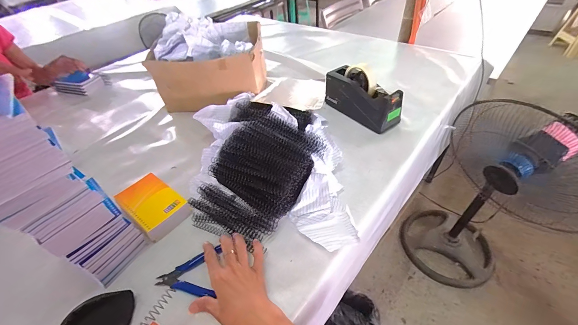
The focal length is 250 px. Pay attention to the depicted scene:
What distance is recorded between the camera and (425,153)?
25.37 inches

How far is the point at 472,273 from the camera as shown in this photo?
1076mm

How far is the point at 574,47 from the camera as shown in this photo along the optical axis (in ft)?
6.246

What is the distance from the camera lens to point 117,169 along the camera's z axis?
0.573 m

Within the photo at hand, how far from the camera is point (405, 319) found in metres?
1.004

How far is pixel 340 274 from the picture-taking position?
45.0 cm

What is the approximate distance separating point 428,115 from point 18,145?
0.734 metres

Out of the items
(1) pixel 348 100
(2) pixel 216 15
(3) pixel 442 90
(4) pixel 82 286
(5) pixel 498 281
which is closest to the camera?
(4) pixel 82 286

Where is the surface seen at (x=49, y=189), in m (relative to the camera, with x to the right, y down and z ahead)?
(-0.275, 0.031, 0.292)

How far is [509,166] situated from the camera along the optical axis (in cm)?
65.9

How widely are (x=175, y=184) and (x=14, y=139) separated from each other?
30.0cm

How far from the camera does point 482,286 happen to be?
3.442 ft

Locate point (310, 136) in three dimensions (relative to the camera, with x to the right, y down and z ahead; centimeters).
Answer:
(4.5, -5.4, 53.0)

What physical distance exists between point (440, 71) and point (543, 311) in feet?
3.359

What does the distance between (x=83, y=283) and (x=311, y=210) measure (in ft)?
1.196

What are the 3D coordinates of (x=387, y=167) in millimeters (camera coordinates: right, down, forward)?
(204, 10, 529)

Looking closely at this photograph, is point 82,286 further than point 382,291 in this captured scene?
No

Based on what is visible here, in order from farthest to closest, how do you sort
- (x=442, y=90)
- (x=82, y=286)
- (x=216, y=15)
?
(x=216, y=15)
(x=442, y=90)
(x=82, y=286)

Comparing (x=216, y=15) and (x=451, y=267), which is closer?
(x=451, y=267)

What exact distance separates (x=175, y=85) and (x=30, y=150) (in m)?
0.402

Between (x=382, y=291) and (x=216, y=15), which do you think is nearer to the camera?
(x=382, y=291)

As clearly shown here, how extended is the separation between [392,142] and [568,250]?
45.06 inches

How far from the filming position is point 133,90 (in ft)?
2.656
